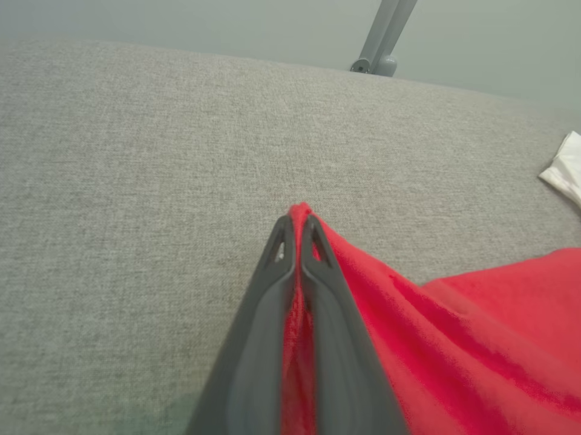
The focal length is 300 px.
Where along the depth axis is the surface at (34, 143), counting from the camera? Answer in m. Somewhere near 0.143 meters.
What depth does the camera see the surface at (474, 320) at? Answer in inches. It's 4.9 inches away.
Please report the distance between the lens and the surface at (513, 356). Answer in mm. Maybe 118 millimeters.
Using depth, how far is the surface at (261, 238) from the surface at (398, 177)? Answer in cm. Looks like 9.6 centimeters.
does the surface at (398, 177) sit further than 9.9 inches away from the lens Nope.
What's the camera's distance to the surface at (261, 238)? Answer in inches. It's roughly 5.4 inches from the lens.
